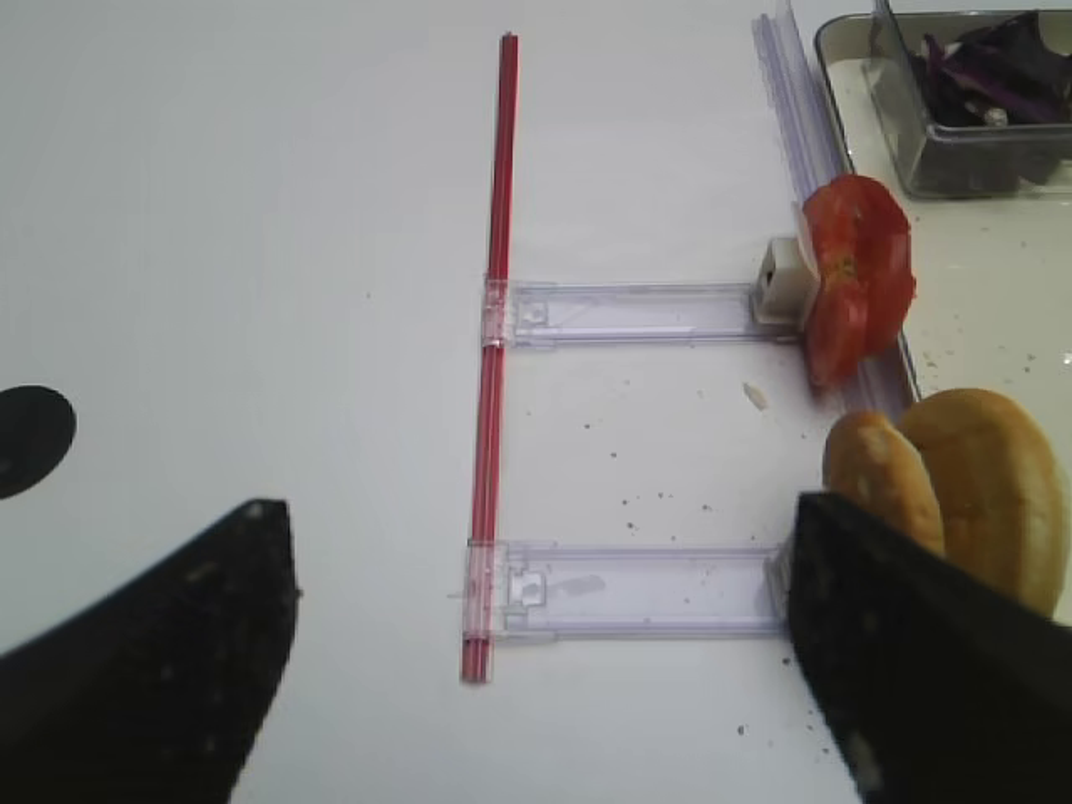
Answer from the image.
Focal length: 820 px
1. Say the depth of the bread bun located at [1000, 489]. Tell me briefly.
Roughly 252 millimetres.
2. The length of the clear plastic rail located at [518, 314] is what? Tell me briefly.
I make the clear plastic rail located at [518, 314] about 131 millimetres.
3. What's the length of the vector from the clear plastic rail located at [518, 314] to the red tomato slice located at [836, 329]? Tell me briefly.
About 151 millimetres.
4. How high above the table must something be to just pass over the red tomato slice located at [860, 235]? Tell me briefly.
It reaches 67 millimetres.
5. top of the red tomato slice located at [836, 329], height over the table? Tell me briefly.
It reaches 54 millimetres.
